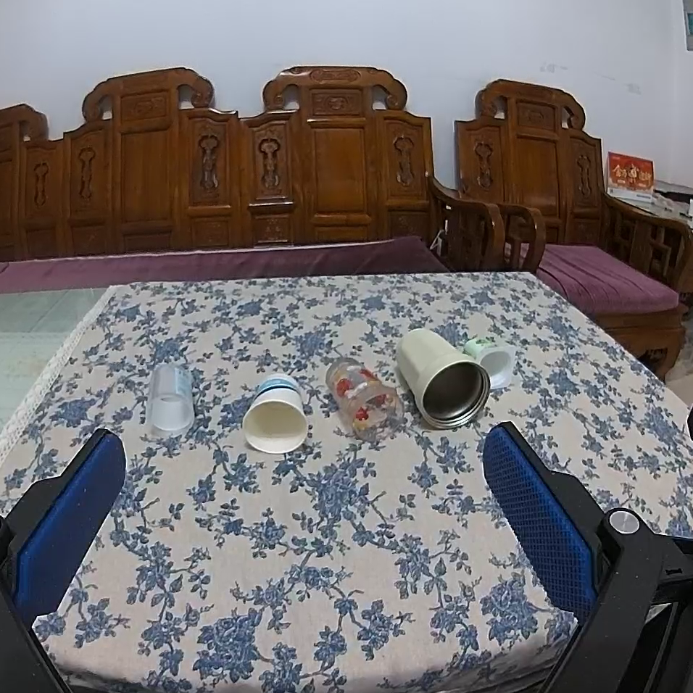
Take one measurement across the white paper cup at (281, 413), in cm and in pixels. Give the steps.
Physical size ≈ 6.9 cm
Opposite edges: (243, 422), (304, 409)
Apparent size = √((304 − 243)² + (422 − 409)²) = 62 px
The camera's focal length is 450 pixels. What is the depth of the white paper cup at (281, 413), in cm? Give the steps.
Depth = focal length × physical size / apparent size = 450 × 6.9 / 62 = 50.1 cm
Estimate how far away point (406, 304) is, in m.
0.844
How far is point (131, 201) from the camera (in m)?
1.553
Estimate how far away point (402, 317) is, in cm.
79.3
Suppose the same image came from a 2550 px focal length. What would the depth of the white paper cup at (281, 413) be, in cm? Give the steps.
Depth = focal length × physical size / apparent size = 2550 × 6.9 / 62 = 283.8 cm
